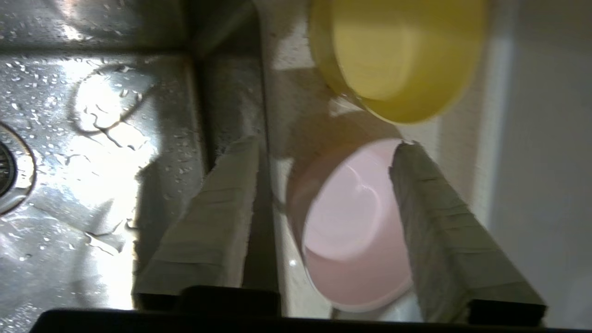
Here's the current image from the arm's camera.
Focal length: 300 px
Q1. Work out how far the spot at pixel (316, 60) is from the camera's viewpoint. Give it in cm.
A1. 20.0 cm

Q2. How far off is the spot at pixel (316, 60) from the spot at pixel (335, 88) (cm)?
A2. 2.2 cm

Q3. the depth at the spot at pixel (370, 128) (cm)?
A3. 23.9 cm

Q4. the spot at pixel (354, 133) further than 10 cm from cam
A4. yes

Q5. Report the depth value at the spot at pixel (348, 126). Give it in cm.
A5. 22.9 cm

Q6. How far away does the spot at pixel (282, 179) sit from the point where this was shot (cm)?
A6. 21.8 cm

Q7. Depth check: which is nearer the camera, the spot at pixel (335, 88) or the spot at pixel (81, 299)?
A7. the spot at pixel (335, 88)

